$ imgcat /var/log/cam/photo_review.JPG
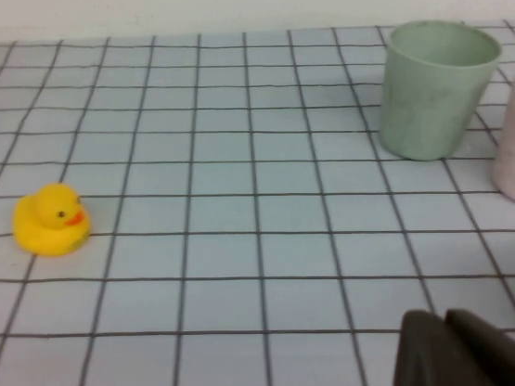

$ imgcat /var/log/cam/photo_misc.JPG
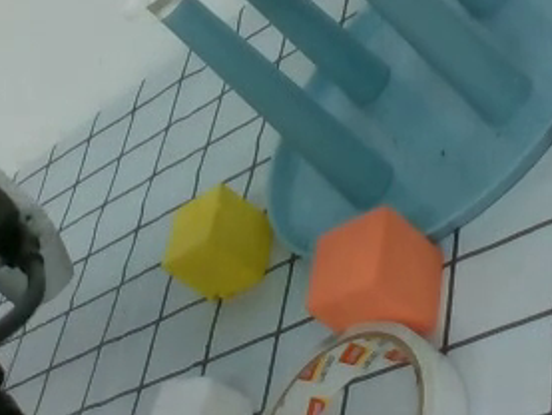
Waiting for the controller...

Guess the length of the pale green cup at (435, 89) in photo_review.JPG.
Somewhere around 9.9 cm.
